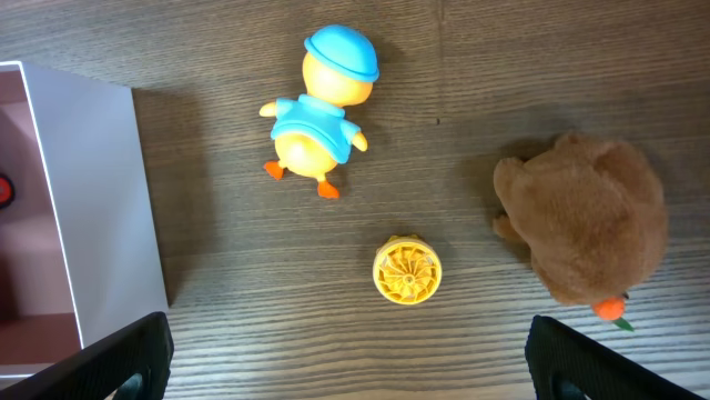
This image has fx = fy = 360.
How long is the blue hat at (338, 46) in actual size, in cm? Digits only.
4.7

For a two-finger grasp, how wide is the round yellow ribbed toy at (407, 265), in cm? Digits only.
5.0

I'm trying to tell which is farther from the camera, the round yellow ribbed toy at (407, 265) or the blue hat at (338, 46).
round yellow ribbed toy

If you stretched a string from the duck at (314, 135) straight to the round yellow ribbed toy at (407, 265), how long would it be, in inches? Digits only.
4.6

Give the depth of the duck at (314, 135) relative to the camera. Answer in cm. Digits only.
23.6

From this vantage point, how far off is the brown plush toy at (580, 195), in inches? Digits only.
7.9

